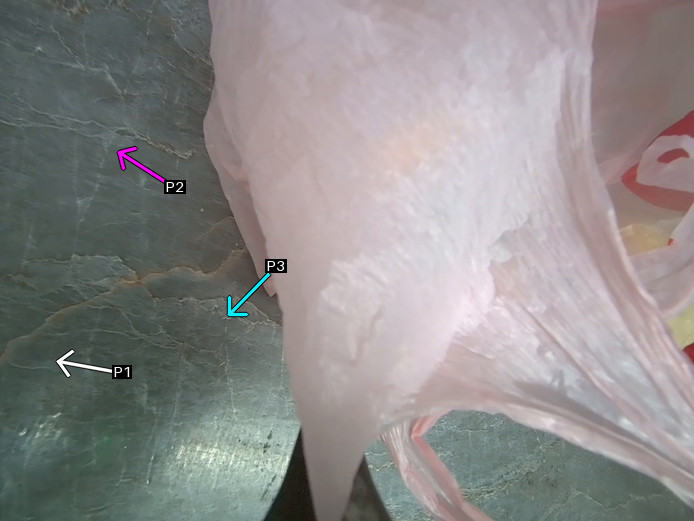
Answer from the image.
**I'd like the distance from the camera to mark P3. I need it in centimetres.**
It's 15.6 centimetres away.

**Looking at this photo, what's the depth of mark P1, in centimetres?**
About 12.0 centimetres.

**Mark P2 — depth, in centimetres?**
Somewhere near 13.7 centimetres.

